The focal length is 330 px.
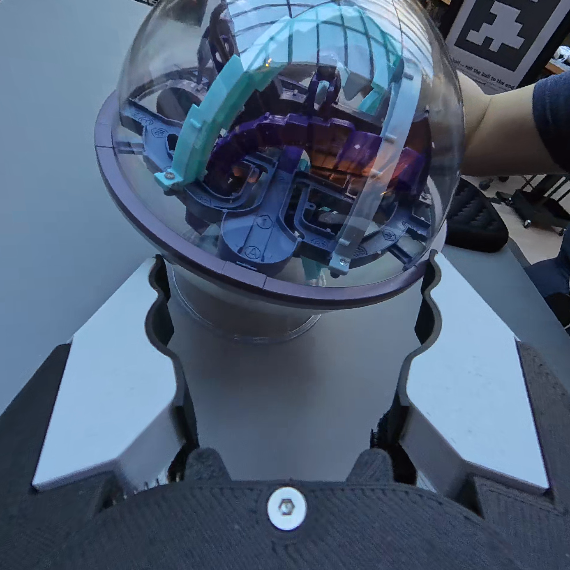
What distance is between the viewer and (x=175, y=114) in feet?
0.393

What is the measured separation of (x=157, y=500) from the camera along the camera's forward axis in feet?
0.173

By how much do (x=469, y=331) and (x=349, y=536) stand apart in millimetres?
60

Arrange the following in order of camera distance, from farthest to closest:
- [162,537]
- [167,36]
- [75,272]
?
[75,272]
[167,36]
[162,537]

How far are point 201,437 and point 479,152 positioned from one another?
440mm

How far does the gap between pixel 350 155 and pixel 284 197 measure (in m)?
0.027

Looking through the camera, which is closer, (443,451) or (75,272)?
(443,451)

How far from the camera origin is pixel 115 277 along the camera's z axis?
0.202 metres

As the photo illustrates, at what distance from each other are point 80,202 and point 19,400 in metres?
0.193

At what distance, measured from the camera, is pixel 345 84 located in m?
0.111

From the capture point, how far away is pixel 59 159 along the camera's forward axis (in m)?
0.249

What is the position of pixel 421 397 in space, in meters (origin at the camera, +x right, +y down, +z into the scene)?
(0.030, 0.024, 0.070)

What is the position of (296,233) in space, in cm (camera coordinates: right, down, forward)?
(0.5, -1.9, 12.0)

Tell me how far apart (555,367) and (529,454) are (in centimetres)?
27.9

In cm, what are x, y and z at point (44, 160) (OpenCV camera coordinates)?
(-17.2, -9.0, 24.4)

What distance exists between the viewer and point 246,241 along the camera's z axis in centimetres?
11.9

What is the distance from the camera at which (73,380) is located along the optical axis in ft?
0.256

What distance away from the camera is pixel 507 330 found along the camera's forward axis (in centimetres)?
8.6

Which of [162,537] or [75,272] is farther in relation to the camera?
[75,272]

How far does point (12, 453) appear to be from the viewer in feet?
0.211

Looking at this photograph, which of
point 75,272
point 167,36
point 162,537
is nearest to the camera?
point 162,537

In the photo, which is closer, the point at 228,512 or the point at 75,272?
the point at 228,512
